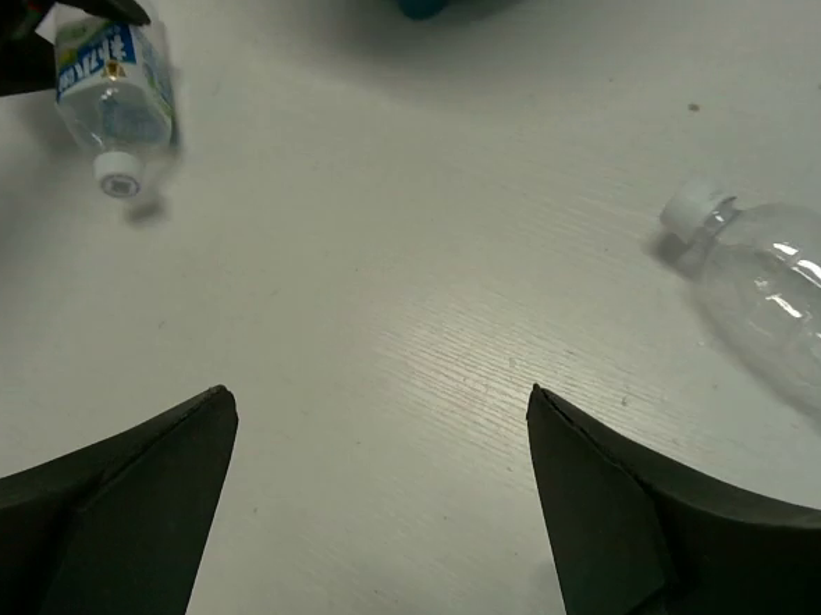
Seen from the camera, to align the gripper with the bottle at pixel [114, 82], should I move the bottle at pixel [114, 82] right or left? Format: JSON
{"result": "right"}
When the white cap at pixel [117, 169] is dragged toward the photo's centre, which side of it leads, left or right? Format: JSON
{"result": "right"}
